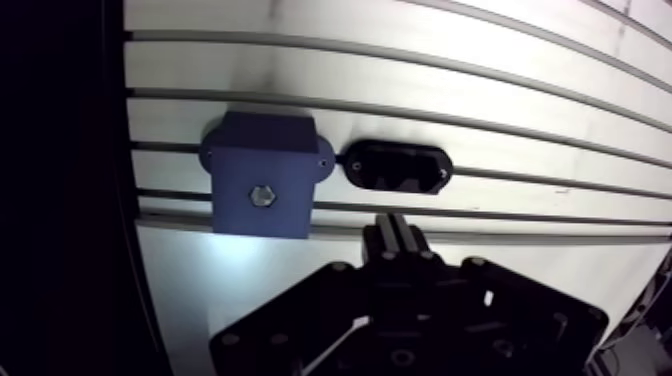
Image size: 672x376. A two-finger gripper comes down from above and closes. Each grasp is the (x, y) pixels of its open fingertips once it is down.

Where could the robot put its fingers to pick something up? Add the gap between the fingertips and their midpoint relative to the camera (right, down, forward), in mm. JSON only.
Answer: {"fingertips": [[389, 200], [413, 125]], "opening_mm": 78, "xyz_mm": [71, -24, 340]}

